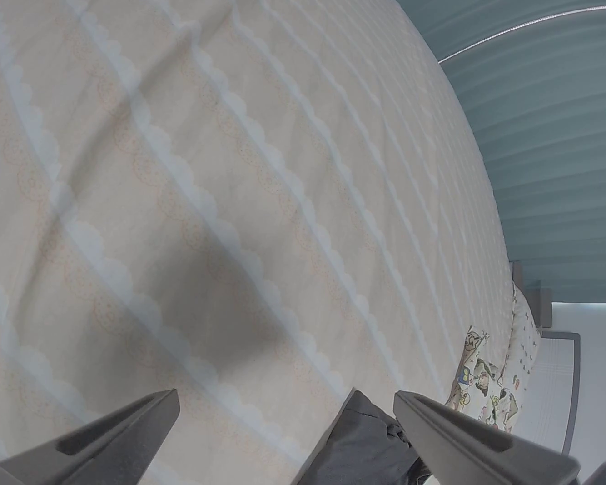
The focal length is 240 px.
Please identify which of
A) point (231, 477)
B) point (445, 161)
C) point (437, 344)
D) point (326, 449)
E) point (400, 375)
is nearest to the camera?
point (231, 477)

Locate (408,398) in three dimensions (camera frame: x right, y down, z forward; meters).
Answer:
(0.042, 0.059, 0.075)

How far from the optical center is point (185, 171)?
6.08 inches

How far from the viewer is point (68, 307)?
94 mm

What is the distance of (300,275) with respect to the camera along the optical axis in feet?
0.653

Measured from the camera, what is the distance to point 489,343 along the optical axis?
62.3 cm

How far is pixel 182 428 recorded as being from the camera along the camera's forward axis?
11.6 cm

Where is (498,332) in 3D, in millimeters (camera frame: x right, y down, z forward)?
(781, 319, 737)

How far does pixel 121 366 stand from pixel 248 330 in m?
0.090

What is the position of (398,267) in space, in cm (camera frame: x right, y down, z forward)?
(12.5, 3.1, 29.7)

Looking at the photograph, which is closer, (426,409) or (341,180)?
(426,409)

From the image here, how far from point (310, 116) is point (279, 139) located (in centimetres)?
5.8

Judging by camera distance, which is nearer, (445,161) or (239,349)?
(239,349)

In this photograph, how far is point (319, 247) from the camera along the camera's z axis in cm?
21.7

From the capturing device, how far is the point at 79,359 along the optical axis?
0.091 meters

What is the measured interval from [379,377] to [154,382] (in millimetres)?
243

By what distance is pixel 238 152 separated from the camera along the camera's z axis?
183 mm

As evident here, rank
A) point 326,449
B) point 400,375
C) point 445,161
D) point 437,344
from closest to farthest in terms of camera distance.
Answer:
point 326,449
point 400,375
point 437,344
point 445,161

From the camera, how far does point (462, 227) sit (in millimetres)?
506

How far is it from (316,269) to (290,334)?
6.2cm

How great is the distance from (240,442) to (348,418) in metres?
0.117

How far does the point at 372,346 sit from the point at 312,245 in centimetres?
13.8

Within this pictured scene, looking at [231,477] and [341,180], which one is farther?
[341,180]
